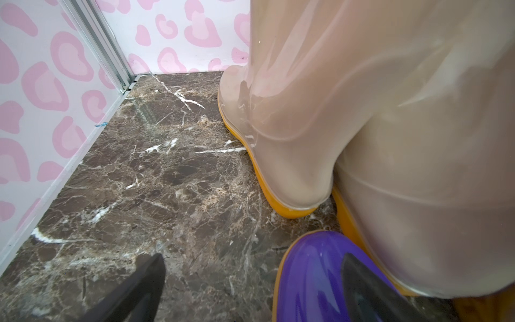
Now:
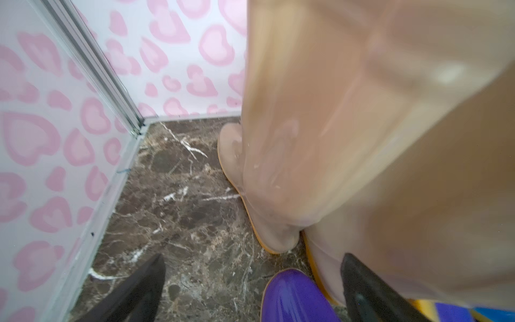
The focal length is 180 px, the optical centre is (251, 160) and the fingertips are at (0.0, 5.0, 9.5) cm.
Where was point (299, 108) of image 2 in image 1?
out of view
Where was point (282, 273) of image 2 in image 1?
[309, 236]
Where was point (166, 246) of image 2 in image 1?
[141, 204]
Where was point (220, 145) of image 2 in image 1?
[221, 91]
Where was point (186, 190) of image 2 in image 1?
[175, 142]
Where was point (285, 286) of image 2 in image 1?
[316, 255]
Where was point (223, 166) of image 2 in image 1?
[224, 114]
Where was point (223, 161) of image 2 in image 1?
[224, 108]
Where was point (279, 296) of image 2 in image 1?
[307, 270]
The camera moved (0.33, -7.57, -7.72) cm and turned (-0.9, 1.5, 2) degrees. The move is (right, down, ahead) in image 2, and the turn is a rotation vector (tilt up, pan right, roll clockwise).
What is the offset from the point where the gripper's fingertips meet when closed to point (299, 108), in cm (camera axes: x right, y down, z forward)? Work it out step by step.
Same point in image 1: out of view, so can't triangulate
Depth ≈ 11.6 cm
Right of the camera ≈ 3.1 cm
Down from the camera ≈ -3.1 cm
From the fingertips = (right, down, depth) - fingertips = (3.1, -3.1, 11.6) - (0.0, 5.0, 9.5) = (3.1, -8.1, 2.1) cm
Between the fingers? no
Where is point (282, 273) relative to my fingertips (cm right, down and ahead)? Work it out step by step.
Same point in image 1: (309, 236)
Lens distortion: small, but non-square pixels can throw off triangulation
Depth ≈ 21.3 cm
Right of the camera ≈ 3.6 cm
Down from the camera ≈ 12.5 cm
From the fingertips = (right, down, depth) - fingertips = (3.6, 12.5, 21.3) - (0.0, 5.0, 9.5) = (3.6, 7.5, 11.8) cm
Between the fingers? no
